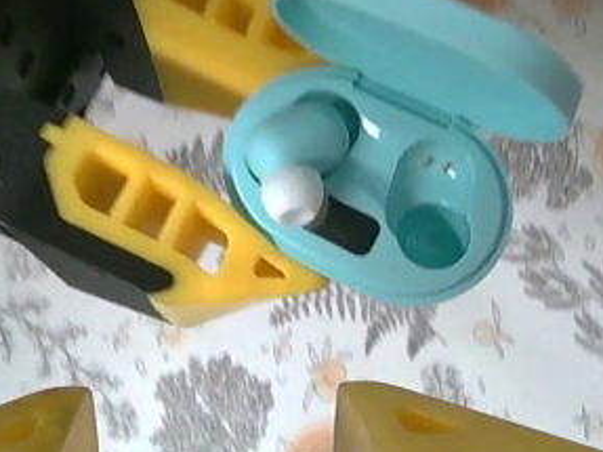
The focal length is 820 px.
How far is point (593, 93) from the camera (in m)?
0.361
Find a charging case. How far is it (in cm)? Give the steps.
Location: (431, 76)
Edge pixels: (265, 87), (510, 187)
Apparent span = sqrt((510 - 265)^2 + (187 - 87)^2) = 265 px
Physical span: about 5.3 cm
Depth = focal length * physical span / apparent span = 820 * 5.3 / 265 = 16.4 cm
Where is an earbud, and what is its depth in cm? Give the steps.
Location: (299, 146)
Edge pixels: (270, 215), (317, 100)
Apparent span = sqrt((317 - 270)^2 + (215 - 100)^2) = 124 px
Physical span: about 2.6 cm
Depth = focal length * physical span / apparent span = 820 * 2.6 / 124 = 17.2 cm
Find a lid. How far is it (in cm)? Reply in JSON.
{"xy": [406, 36], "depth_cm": 14.0}
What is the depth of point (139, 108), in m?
0.441
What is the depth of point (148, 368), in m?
0.395
